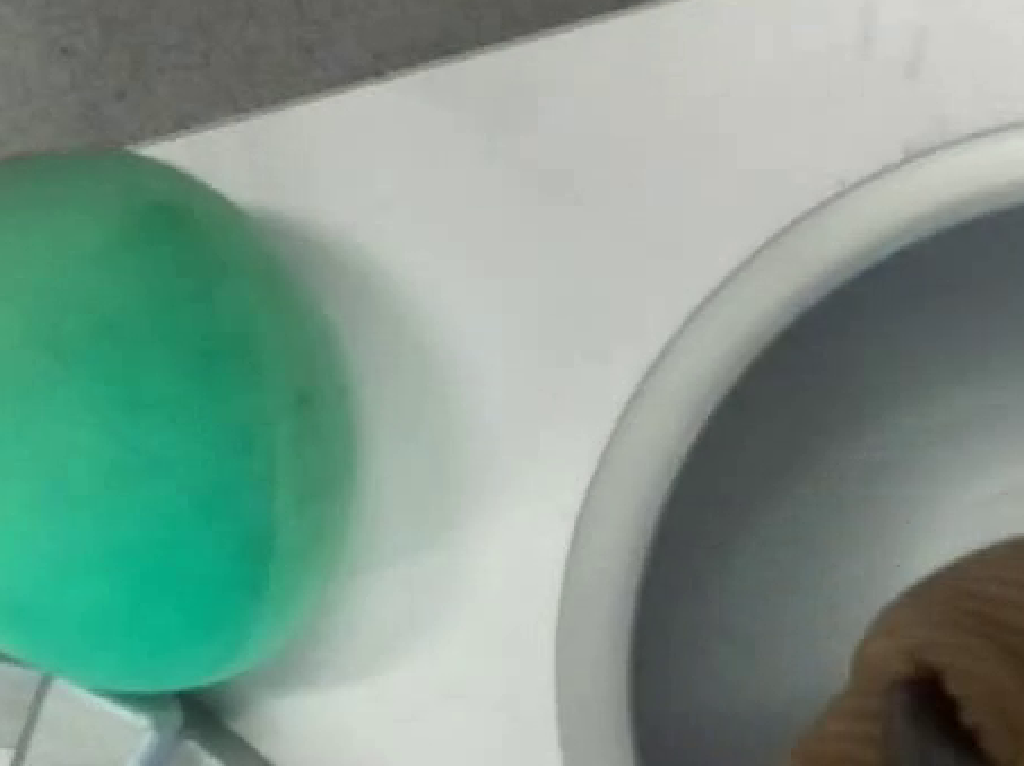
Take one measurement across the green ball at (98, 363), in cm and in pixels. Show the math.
Real size ≈ 6.4 cm
Endpoints: (98, 154), (98, 688)
Size in the image = 688 − 154 = 534 px
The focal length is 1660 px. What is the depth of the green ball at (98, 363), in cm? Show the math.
Depth = focal length × real size / size in the image = 1660 × 6.4 / 534 = 19.9 cm
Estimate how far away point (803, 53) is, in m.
0.233
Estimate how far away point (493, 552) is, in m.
0.245
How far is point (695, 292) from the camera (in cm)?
23.9
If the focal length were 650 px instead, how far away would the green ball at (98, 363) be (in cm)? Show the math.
Depth = focal length × real size / size in the image = 650 × 6.4 / 534 = 7.8 cm
